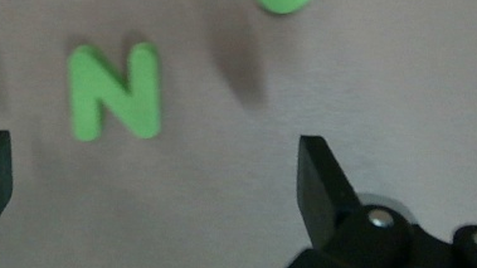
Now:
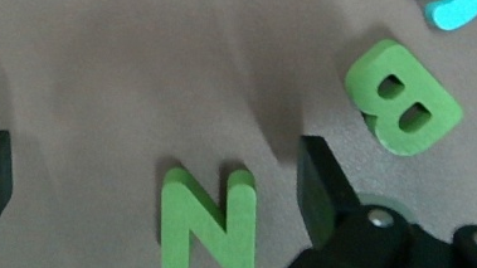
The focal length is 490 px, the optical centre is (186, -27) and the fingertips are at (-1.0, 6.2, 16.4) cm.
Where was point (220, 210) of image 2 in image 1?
[124, 77]
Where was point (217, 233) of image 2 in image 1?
[123, 97]
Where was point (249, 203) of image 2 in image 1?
[150, 68]
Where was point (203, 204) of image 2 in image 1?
[108, 72]
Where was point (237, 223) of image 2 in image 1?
[140, 86]
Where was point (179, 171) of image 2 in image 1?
[86, 47]
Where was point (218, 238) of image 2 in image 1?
[124, 102]
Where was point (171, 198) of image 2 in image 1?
[78, 68]
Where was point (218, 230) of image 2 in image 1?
[124, 95]
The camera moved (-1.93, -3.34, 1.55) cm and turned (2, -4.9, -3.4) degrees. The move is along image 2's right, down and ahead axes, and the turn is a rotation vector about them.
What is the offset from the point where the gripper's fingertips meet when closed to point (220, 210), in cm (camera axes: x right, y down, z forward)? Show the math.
In image 1: (124, 77)
Lens distortion: small
Without the rotation = (124, 77) rotated by (-2, 4.9, 3.4) degrees = (159, 92)
Disparity in y = 92 - 210 = -118 px
Pixels from centre = 92 - (-27) = 119 px
Depth = (focal length * move down - pixels from centre * move ahead) / disparity = (490 * (-3.34) - 119 * 1.55) / (-118) = (-1636.6 - 184.45) / (-118) = -1821.05 / (-118) = 15.4 cm
Right of the camera = (x - centre x) * depth / focal length = (220 - 186) * 15.4 / 490 = 1.1 cm
Down from the camera = (y - centre y) * depth / focal length = (210 - (-27)) * 15.4 / 490 = 7.4 cm
From the fingertips = (right, down, depth) - fingertips = (1.1, 7.4, 15.4) - (-1.0, 6.2, 16.4) = (2.1, 1.2, -1.0) cm
Would closing now pinch that exact spot? maybe
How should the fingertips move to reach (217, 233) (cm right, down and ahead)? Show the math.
In image 1: (123, 97)
Lens distortion: small
Without the rotation = (123, 97) rotated by (-2, 4.9, 3.4) degrees = (157, 112)
Disparity in y = 112 - 233 = -121 px
Pixels from centre = 112 - (-27) = 139 px
Depth = (focal length * move down - pixels from centre * move ahead) / disparity = (490 * (-3.34) - 139 * 1.55) / (-121) = (-1636.6 - 215.45) / (-121) = -1852.05 / (-121) = 15.3 cm
Right of the camera = (x - centre x) * depth / focal length = (217 - 186) * 15.3 / 490 = 1.0 cm
Down from the camera = (y - centre y) * depth / focal length = (233 - (-27)) * 15.3 / 490 = 8.1 cm
From the fingertips = (right, down, depth) - fingertips = (1.0, 8.1, 15.3) - (-1.0, 6.2, 16.4) = (2.0, 1.9, -1.1) cm
Would closing now pinch that exact spot? no
